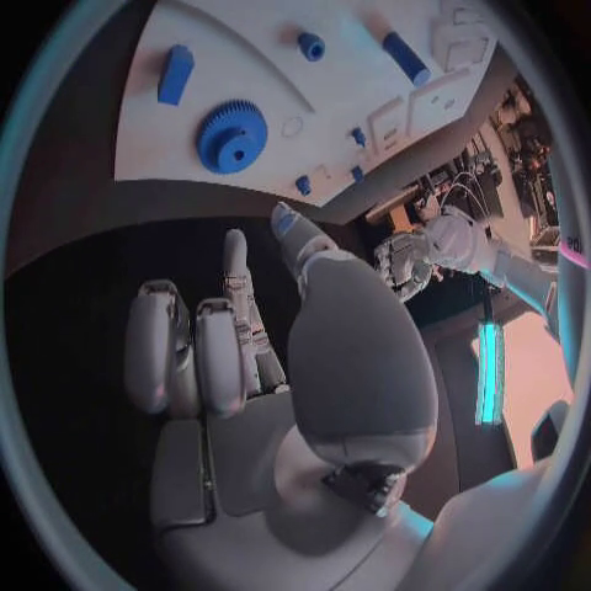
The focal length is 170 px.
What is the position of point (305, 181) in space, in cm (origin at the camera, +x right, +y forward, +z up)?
(2.3, 22.9, 13.8)

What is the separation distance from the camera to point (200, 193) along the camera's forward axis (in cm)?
16.2

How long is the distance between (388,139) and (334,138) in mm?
111

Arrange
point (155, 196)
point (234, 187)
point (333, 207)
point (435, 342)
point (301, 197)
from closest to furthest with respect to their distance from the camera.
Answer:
point (155, 196)
point (234, 187)
point (301, 197)
point (333, 207)
point (435, 342)

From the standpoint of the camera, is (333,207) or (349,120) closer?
(349,120)

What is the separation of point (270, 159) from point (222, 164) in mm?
75

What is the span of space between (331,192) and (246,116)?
0.278 metres

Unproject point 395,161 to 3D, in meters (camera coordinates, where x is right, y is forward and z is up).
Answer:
(0.248, 0.296, 0.253)

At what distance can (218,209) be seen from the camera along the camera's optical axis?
21.4 cm

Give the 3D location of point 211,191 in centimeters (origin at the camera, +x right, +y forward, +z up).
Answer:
(-9.6, 17.0, 9.9)

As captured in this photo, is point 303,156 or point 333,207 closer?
point 303,156

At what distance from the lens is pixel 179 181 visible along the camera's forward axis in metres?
0.126

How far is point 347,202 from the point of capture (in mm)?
452

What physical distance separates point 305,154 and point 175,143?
0.154 meters

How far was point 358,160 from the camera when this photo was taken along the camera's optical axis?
243 millimetres

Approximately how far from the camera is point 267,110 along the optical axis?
0.106 m

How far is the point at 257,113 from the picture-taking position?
0.323ft

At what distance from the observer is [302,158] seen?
0.620ft

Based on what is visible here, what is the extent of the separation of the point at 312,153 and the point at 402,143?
200 mm

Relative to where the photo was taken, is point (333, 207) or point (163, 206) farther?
point (333, 207)

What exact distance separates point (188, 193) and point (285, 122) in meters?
0.120

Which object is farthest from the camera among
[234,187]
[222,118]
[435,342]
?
[435,342]

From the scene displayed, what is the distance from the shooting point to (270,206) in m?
0.286
